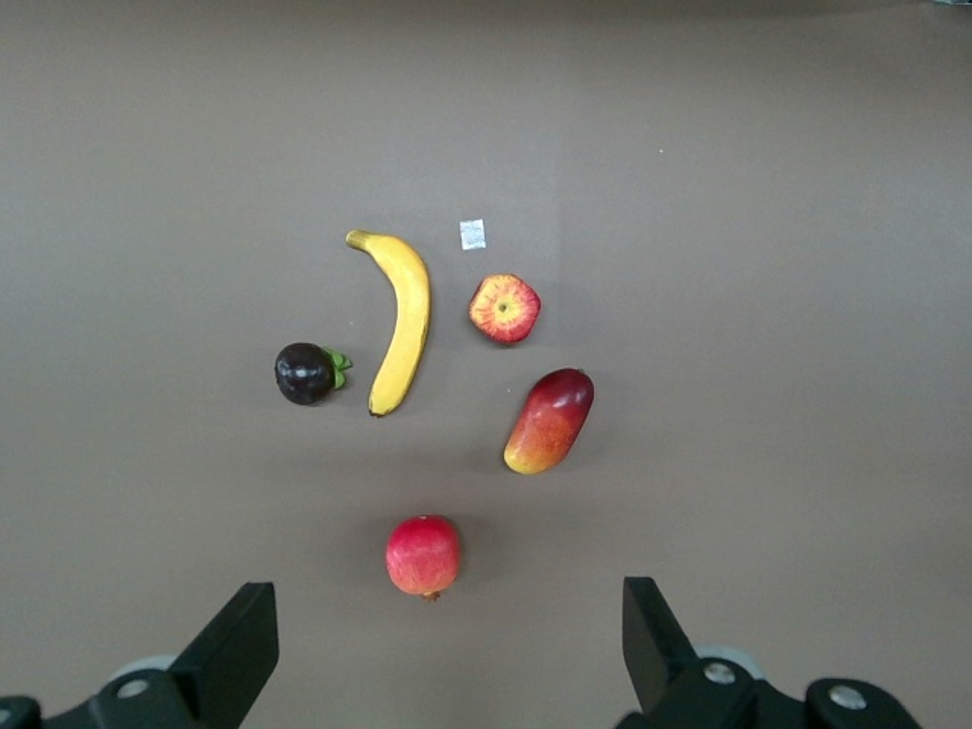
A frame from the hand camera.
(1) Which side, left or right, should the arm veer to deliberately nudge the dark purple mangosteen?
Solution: Left.
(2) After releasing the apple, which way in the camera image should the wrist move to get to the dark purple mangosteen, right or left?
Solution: Left.
